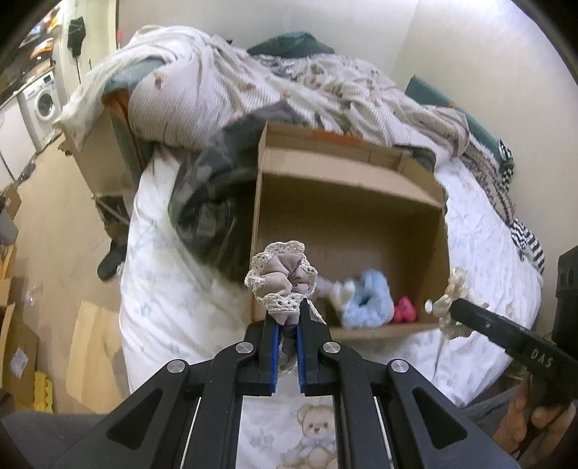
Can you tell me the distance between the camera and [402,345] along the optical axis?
0.31m

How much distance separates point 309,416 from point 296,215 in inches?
11.83

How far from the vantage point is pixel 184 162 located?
413 millimetres

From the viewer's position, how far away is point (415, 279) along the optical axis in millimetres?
339

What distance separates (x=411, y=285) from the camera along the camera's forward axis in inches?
13.65

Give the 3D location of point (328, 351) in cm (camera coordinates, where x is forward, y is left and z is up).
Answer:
(7.5, -1.5, -3.9)

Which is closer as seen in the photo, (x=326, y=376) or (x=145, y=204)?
(x=326, y=376)

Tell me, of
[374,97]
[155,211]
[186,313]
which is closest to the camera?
[186,313]

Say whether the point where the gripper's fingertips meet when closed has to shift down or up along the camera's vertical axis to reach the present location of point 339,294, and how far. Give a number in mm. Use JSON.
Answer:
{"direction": "down", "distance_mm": 29}

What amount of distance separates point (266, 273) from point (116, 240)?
947 mm

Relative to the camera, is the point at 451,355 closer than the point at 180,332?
No

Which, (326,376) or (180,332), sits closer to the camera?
(326,376)

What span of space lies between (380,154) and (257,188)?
0.31 metres

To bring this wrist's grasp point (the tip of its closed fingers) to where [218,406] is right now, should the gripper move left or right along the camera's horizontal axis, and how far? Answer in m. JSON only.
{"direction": "left", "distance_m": 0.019}

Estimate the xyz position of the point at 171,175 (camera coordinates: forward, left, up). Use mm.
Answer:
(407, 241, 146)

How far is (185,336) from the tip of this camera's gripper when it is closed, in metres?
0.21

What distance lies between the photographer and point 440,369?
285mm

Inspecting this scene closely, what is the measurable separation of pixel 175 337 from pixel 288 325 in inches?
9.33

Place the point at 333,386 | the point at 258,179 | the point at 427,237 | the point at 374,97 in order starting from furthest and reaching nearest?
the point at 374,97 → the point at 427,237 → the point at 258,179 → the point at 333,386

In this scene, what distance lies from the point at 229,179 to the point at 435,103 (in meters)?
1.41

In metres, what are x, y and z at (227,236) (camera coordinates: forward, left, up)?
(0.304, 0.082, 0.013)

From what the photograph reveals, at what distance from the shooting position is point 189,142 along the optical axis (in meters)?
0.39

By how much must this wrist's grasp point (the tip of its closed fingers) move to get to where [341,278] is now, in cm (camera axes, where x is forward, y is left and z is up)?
(20.5, -8.6, -1.7)

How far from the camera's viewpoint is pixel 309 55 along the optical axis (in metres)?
1.00

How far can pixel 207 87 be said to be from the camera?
1.289ft

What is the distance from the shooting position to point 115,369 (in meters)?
0.42

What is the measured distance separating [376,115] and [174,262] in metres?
0.54
